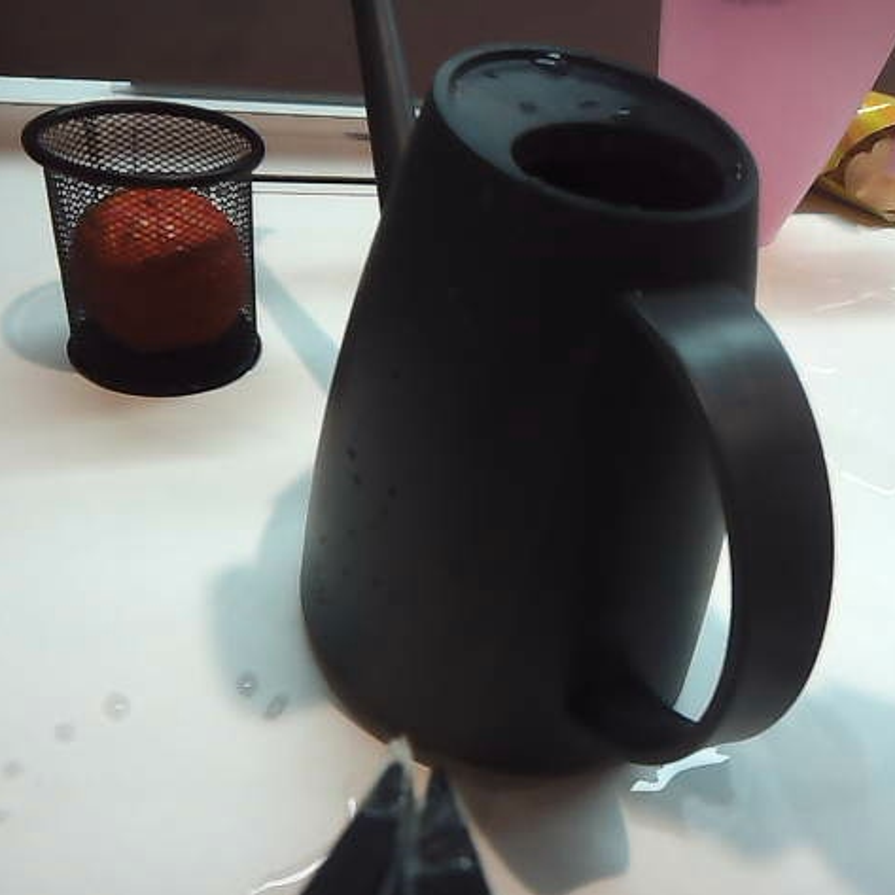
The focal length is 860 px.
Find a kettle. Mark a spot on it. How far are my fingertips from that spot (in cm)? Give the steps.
Where the fingertips would meet: at (410, 800), depth ≈ 9.5 cm
Kettle: at (517, 434), depth ≈ 19.5 cm
Ahead = object depth - fingertip depth = 19.5 - 9.5 = 10.0 cm
Right of the fingertips ≈ 1.4 cm
Down from the fingertips ≈ -4.3 cm
Total distance = sqrt(ahead^2 + right^2 + down^2) = sqrt(10.0^2 + 1.4^2 + (-4.3)^2) = 11.0 cm
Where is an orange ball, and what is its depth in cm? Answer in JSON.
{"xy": [159, 246], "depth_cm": 33.8}
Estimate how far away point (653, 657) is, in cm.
23.8
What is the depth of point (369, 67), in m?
0.33
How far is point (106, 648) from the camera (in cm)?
26.8
